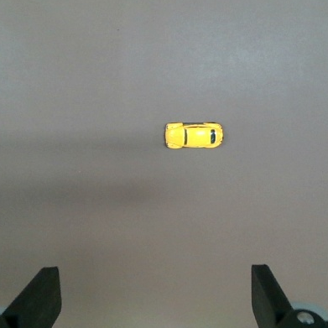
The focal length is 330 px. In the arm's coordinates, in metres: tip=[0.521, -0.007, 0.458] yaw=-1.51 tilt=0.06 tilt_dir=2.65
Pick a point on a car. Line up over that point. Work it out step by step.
Car: at (193, 135)
Where the gripper would land: (177, 145)
Error right in the picture ≈ 0.028 m
Error up in the picture ≈ 0.019 m
Picture right, in the arm's axes = (cos(yaw), sin(yaw)) = (cos(-1.51), sin(-1.51)) = (0.061, -0.998)
Picture up, in the arm's axes = (-sin(yaw), cos(yaw)) = (0.998, 0.061)
Move = error right × picture right + error up × picture up = 0.028 × (0.061, -0.998) + 0.019 × (0.998, 0.061) = (0.021, -0.027) m
Target = tip + move = (0.521, -0.007) + (0.021, -0.027) = (0.542, -0.034) m
Length of the move = √(0.021² + (-0.027)²) = 0.034 m
Lined up to begin with (within 0.02 m)? 0.034 ≥ 0.02, so no
